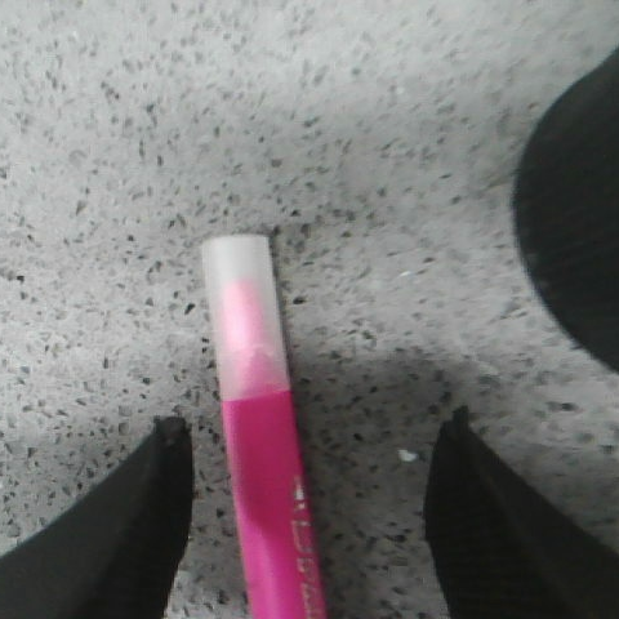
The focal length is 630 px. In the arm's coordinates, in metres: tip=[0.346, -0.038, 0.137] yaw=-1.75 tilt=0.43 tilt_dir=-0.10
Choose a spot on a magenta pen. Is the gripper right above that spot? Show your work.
Magenta pen: at (266, 466)
Spot straight below the gripper: (314, 439)
Gap right in the picture ≈ -0.009 m
Gap up in the picture ≈ -0.004 m
Picture right, in the arm's axes = (cos(yaw), sin(yaw)) = (cos(-1.75), sin(-1.75)) = (-0.178, -0.984)
Picture up, in the arm's axes = (-sin(yaw), cos(yaw)) = (0.984, -0.178)
Move = gap right × picture right + gap up × picture up = -0.009 × (-0.178, -0.984) + (-0.004) × (0.984, -0.178) = (-0.002, 0.010) m
Target = tip + move = (0.346, -0.038) + (-0.002, 0.010) = (0.344, -0.028) m
Distance to move = √((-0.002)² + 0.010²) = 0.010 m
Lined up (within 0.02 m)? 0.010 < 0.02, so yes
